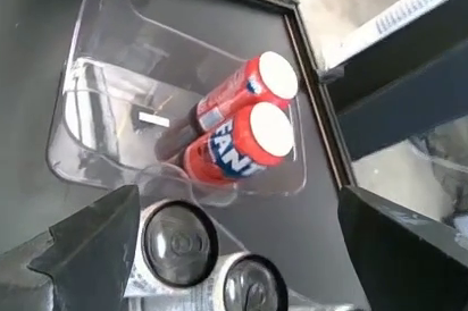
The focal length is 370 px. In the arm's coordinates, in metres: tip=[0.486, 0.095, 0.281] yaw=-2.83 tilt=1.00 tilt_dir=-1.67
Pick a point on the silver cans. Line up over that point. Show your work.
Silver cans: pixel (210, 267)
Spot straight below the gripper: (47, 295)
Error right in the image ~ 0.067 m
Error up in the image ~ 0.007 m
Image right, in the arm's axes = (cos(yaw), sin(yaw)) = (cos(-2.83), sin(-2.83)) = (-0.952, -0.307)
Image up, in the arm's axes = (-sin(yaw), cos(yaw)) = (0.307, -0.952)
Move = error right * image right + error up * image up = 0.067 * (-0.952, -0.307) + 0.007 * (0.307, -0.952) = (-0.062, -0.027) m
Goal = tip + move = (0.486, 0.095) + (-0.062, -0.027) = (0.424, 0.068) m
Distance to move = sqrt((-0.062)**2 + (-0.027)**2) = 0.068 m
Lined up to begin with (within 0.02 m)? 0.068 >= 0.02, so no
